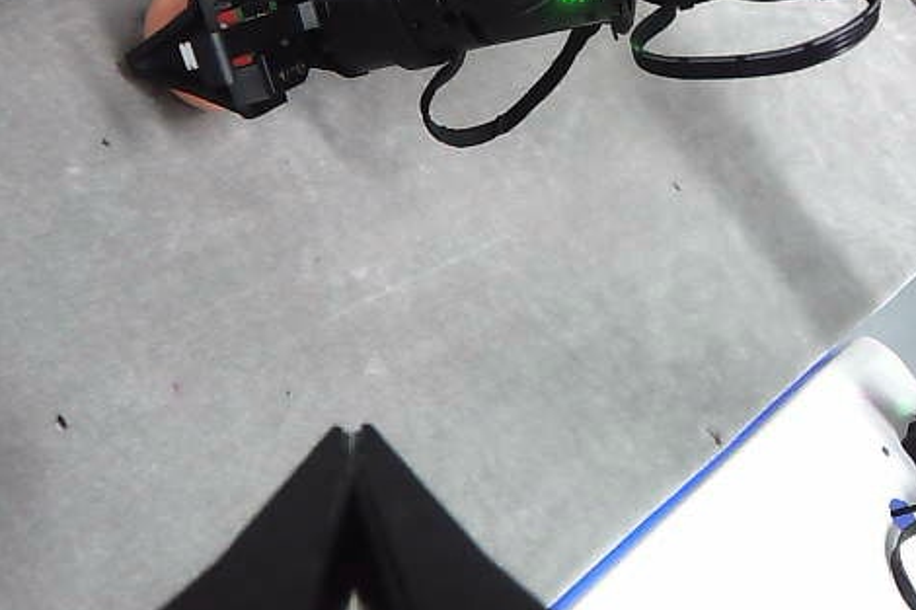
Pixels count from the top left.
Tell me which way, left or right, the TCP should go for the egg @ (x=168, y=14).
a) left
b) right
a
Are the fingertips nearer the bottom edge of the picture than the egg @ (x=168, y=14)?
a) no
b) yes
b
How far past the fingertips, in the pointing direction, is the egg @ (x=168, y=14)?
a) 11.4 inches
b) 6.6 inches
a
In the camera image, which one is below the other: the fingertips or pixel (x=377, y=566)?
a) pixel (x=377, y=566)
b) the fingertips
a
